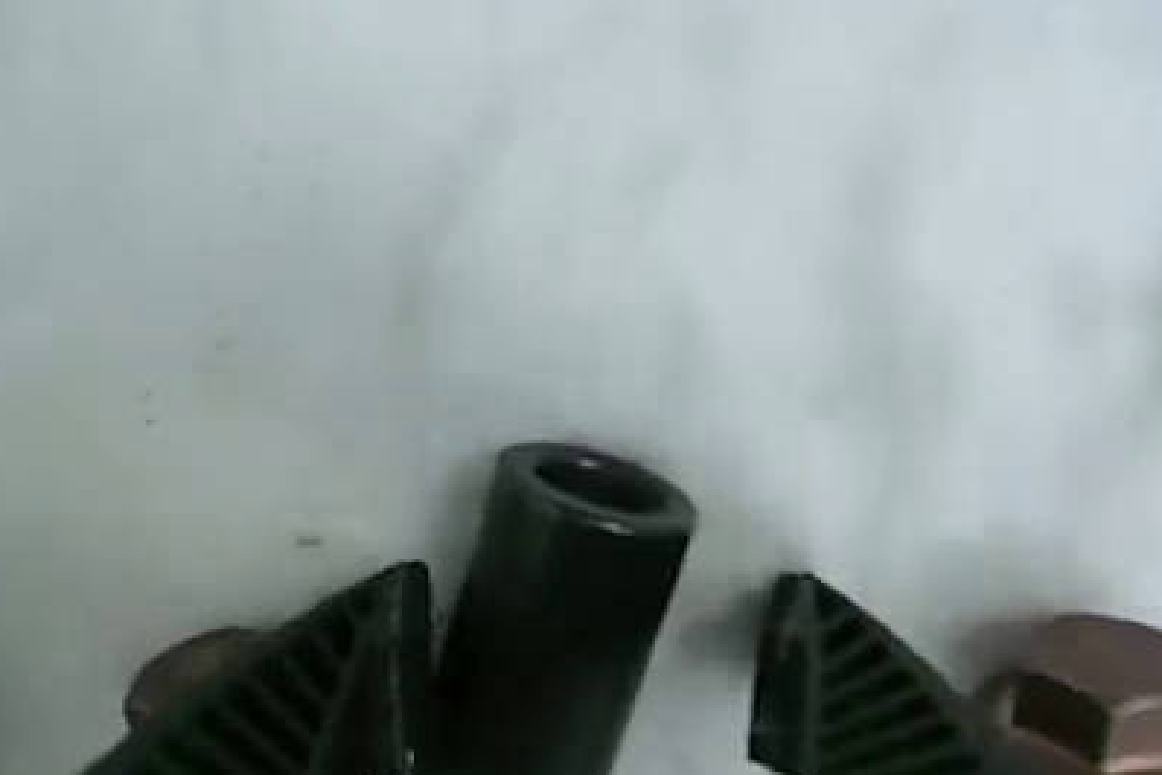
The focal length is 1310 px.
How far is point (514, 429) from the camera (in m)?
0.13
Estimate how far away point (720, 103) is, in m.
0.12
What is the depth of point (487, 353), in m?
0.13
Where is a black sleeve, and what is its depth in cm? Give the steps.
Location: (551, 654)
Edge pixels: (450, 627), (638, 689)
Apparent size = √((638 − 450)² + (689 − 627)²) = 198 px
Real size ≈ 1.9 cm
Depth = focal length × real size / apparent size = 1310 × 1.9 / 198 = 12.6 cm
